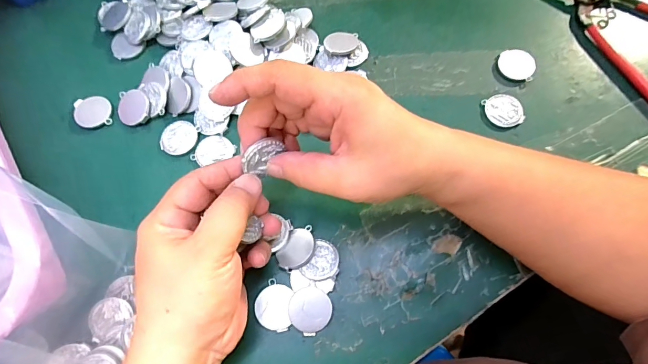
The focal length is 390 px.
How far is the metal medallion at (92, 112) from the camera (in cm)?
32.2
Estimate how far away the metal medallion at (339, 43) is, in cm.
33.2
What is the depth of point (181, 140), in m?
0.309
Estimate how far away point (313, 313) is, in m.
0.257
